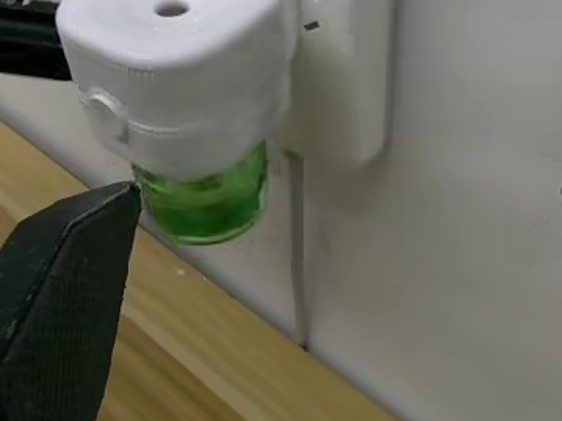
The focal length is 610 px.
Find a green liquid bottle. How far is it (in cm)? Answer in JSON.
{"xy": [207, 212], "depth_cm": 18.1}
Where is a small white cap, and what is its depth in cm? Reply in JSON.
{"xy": [180, 39], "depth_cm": 14.7}
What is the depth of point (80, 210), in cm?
8.5
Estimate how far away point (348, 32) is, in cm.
19.8
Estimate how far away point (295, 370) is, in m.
0.361
